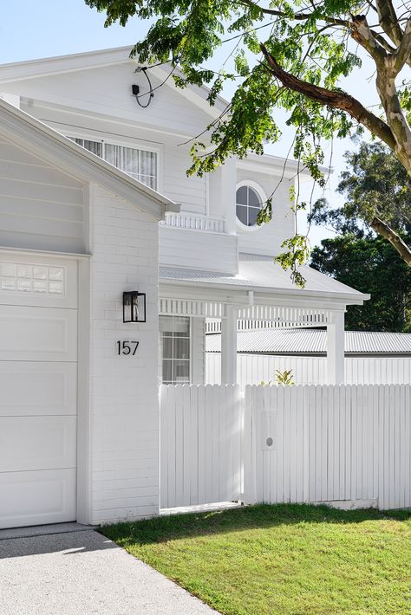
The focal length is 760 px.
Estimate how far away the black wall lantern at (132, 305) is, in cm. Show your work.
Endpoints: (134, 290), (134, 323)
True size ≈ 34.5 cm
Size in pixels = 323 - 290 = 33 px
Distance from the camera = focal length * true size / size in pixels = 760 * 34.5 / 33 = 794.5 cm
